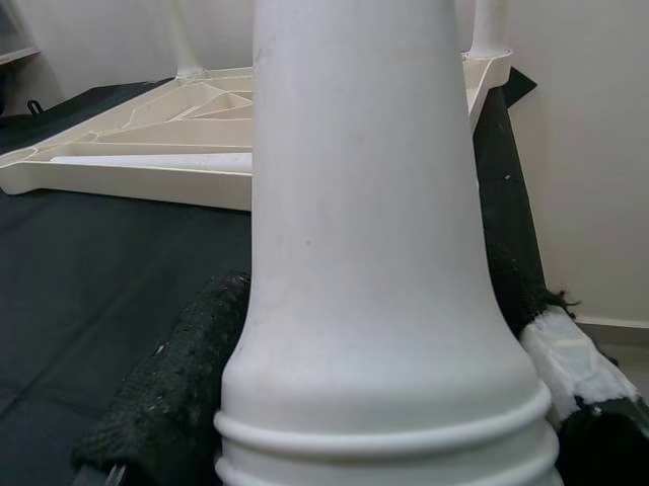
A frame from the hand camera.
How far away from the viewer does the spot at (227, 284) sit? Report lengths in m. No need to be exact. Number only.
0.08
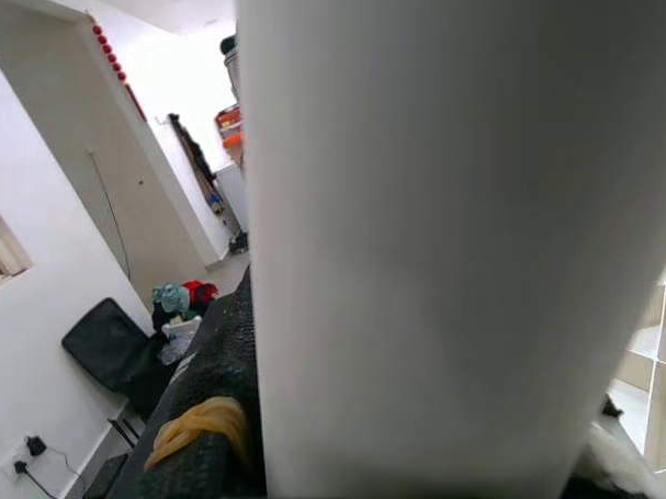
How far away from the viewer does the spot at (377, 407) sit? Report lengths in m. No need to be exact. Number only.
0.06
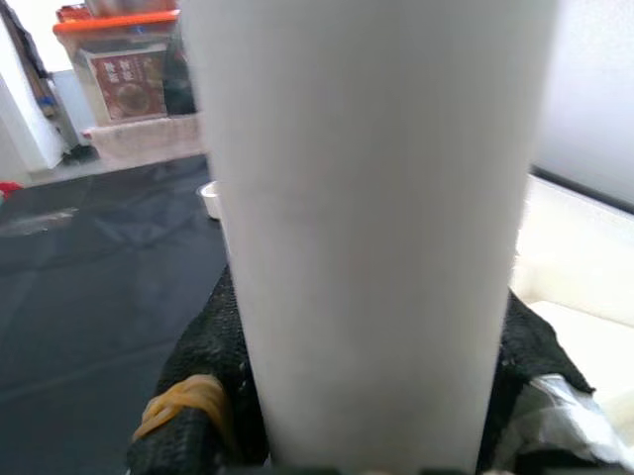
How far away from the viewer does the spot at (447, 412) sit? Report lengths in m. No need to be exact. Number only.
0.06
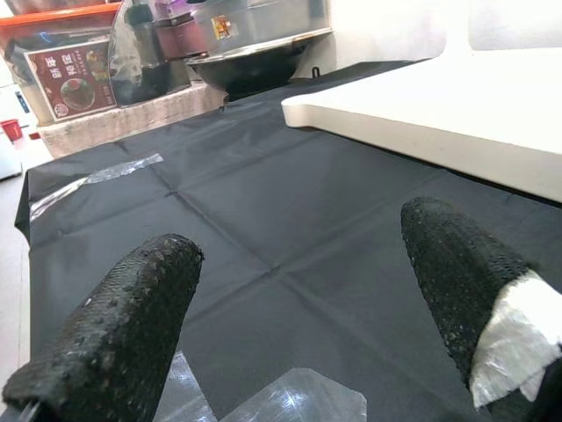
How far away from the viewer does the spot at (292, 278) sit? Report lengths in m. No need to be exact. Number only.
0.20
